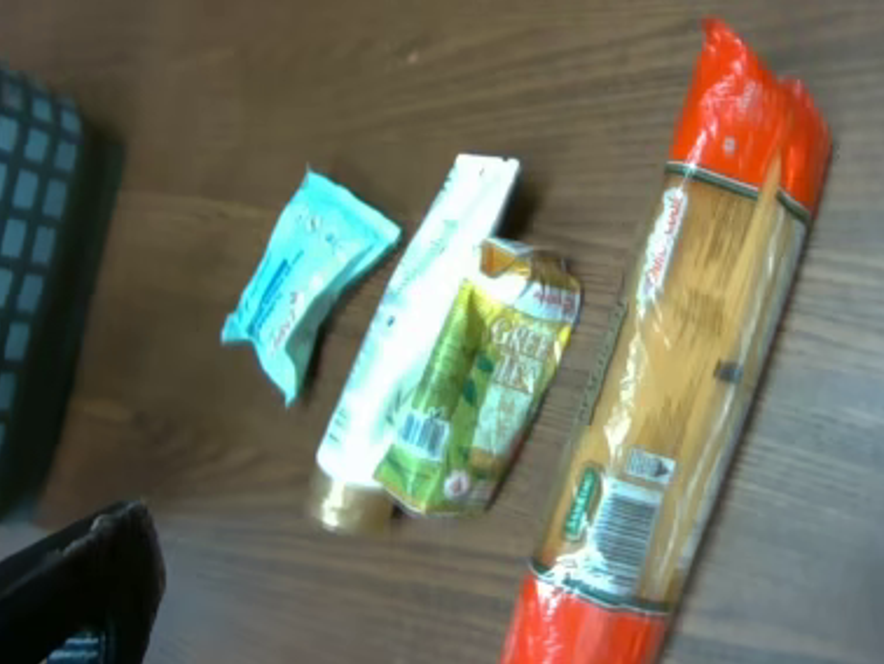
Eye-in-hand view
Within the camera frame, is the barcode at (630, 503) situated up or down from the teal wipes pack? down
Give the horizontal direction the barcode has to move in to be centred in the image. left
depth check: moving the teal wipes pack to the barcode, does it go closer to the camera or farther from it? closer
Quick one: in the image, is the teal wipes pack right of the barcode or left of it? left
